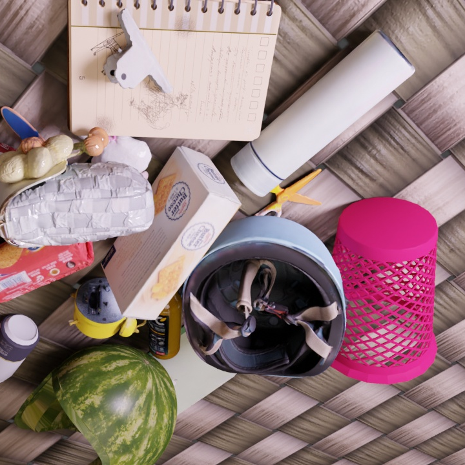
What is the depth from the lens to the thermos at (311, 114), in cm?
71.1
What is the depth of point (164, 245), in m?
0.733
